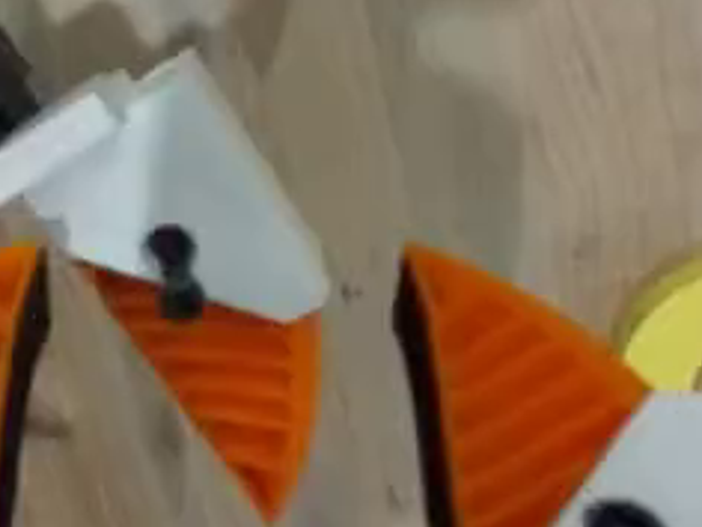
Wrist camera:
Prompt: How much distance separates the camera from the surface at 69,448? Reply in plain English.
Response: I'd estimate 40.9 centimeters.

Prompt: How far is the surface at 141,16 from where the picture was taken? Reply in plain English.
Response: 36.2 centimeters, roughly.

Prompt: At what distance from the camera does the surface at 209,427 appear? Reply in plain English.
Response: Around 22.8 centimeters.

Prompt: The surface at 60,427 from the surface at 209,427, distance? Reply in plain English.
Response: 19.7 centimeters

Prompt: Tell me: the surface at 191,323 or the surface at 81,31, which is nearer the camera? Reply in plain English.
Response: The surface at 191,323 is closest.

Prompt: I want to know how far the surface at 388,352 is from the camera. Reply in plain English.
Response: It's roughly 40.4 centimeters from the lens.

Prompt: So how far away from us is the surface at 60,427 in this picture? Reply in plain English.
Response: Its depth is about 40.6 centimeters.

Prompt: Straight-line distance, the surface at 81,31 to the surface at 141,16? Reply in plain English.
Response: I'd say 2.1 centimeters.

